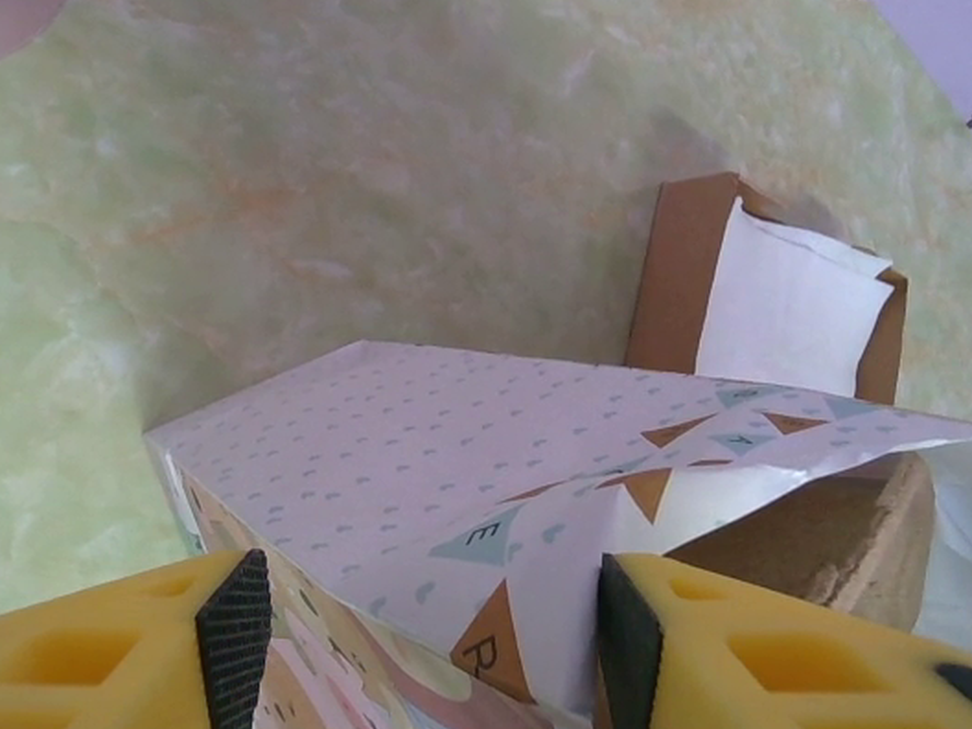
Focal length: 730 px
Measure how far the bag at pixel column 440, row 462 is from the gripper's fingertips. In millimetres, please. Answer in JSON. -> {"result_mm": 91}
